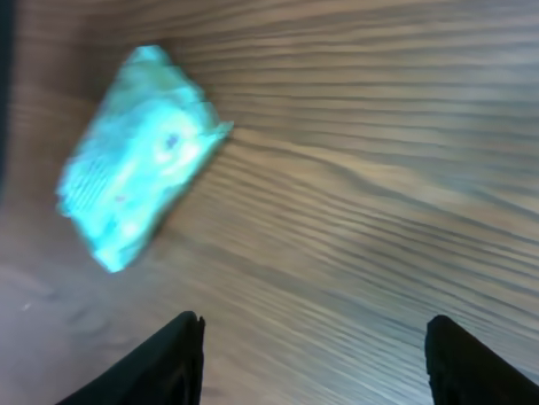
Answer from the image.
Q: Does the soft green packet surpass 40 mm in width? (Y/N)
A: Y
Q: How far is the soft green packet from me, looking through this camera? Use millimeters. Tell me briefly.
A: Looks like 215 mm.
